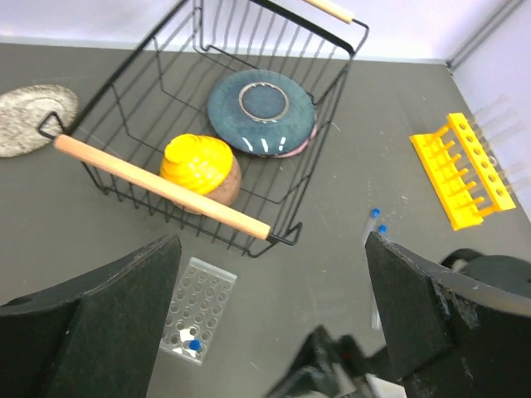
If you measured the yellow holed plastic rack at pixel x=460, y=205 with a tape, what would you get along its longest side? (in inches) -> About 8.5 in.
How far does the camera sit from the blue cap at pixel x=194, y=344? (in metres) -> That's 0.448 m.
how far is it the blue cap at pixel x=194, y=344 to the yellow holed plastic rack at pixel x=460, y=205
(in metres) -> Roughly 0.607 m in a straight line.
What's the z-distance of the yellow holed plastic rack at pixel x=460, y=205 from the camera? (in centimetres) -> 70.0 cm.
